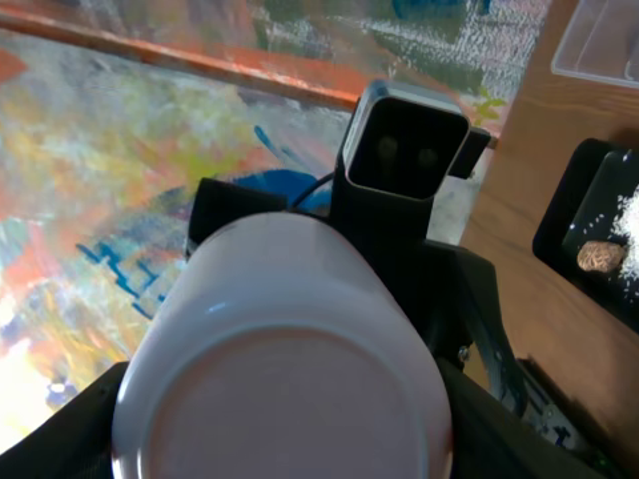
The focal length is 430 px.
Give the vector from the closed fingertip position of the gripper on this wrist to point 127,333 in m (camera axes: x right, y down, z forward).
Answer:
(-0.484, 0.206, 0.971)

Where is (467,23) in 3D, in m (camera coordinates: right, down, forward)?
(0.293, -0.431, 0.878)

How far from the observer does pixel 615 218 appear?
60.8 cm

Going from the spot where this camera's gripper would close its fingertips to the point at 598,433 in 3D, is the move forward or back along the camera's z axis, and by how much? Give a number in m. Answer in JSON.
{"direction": "forward", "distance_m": 0.478}

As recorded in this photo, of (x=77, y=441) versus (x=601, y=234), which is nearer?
(x=77, y=441)

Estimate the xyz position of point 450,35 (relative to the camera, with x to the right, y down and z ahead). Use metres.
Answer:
(0.261, -0.410, 0.884)

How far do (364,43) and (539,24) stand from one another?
35.1cm

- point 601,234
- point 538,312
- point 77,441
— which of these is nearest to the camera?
point 77,441

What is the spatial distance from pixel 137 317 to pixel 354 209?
0.997m

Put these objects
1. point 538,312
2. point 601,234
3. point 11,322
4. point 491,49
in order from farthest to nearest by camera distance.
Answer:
point 11,322 → point 491,49 → point 538,312 → point 601,234

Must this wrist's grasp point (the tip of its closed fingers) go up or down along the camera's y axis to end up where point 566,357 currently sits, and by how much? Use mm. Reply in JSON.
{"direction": "down", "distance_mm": 136}

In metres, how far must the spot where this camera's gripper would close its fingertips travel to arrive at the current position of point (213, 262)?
0.033

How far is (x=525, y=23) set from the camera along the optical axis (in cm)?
88.6

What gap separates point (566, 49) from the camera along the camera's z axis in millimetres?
644

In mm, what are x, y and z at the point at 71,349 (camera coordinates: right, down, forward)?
(-644, 285, 1067)

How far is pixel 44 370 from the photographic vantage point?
1.084m

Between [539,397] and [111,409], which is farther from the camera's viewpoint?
[539,397]

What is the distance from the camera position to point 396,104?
0.172 meters

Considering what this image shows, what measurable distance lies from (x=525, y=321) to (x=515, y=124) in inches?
15.74

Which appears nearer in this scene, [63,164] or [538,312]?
[538,312]

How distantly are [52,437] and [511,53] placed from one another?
1.033 m

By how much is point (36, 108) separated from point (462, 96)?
89.9cm

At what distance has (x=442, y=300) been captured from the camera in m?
0.195

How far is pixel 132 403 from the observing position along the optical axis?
2.79 inches

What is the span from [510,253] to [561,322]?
18.6 centimetres

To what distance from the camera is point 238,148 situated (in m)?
0.927

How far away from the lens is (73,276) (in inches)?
39.24
